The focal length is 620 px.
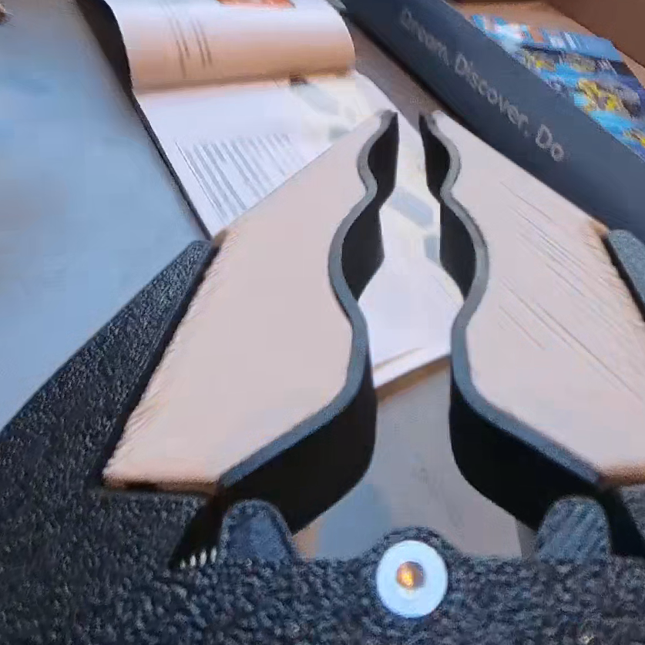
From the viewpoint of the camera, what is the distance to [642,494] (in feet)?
0.209

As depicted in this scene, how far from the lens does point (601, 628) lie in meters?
0.053

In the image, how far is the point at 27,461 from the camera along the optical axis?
0.075 metres

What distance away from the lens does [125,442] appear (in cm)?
7.5

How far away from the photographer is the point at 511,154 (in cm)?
32.0

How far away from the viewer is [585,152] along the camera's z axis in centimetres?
27.6

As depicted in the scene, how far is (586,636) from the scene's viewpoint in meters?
0.053

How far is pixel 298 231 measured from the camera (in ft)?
0.323
